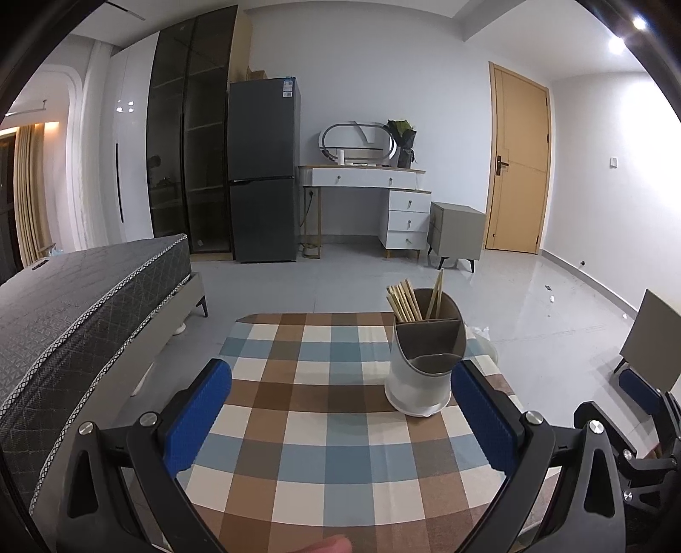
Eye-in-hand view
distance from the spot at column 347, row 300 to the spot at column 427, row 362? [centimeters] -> 110.0
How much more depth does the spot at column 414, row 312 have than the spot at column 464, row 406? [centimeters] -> 29.3
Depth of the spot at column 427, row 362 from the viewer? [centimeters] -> 34.1
